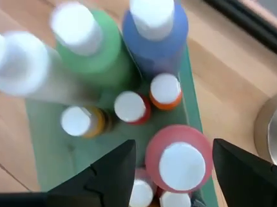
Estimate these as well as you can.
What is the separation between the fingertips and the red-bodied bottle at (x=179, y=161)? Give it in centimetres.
roughly 1.8 centimetres
